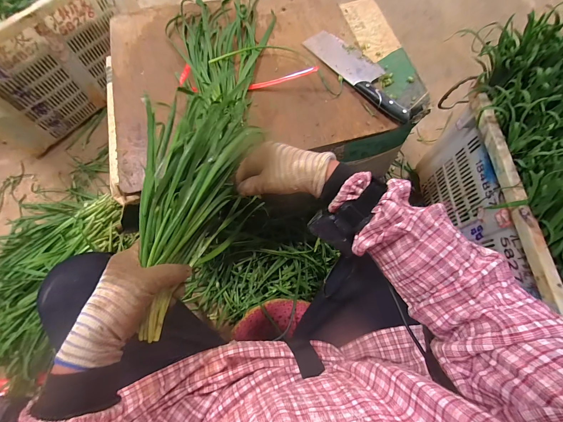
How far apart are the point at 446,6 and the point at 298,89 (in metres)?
1.14

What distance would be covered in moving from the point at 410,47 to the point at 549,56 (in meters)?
0.87

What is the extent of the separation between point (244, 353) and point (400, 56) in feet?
2.09

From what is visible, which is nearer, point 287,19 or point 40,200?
point 287,19

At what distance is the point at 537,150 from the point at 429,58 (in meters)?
0.94

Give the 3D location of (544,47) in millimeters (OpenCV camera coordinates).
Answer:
(503, -313, 488)

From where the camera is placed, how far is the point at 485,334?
0.22m

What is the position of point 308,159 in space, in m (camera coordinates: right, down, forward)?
(0.032, -0.061, 0.302)

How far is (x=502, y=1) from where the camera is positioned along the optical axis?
111.9 cm

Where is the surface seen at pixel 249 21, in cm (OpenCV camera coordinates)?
(-7.1, -42.4, 56.9)

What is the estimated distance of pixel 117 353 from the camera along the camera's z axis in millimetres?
272

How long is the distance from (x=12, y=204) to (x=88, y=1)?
664 mm

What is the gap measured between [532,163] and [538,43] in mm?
235

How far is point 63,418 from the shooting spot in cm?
21.8

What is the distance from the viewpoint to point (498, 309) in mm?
221

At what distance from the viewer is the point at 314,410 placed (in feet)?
0.74

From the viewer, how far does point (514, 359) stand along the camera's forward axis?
0.20m

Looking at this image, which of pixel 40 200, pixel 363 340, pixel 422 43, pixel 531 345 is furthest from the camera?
pixel 422 43

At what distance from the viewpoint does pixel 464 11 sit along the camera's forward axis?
1.11 metres

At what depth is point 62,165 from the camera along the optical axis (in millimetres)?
867

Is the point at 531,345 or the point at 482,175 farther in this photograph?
the point at 482,175

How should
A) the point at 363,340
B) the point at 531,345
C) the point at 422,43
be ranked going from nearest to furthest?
the point at 531,345, the point at 363,340, the point at 422,43

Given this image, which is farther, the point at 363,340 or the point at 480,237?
the point at 480,237
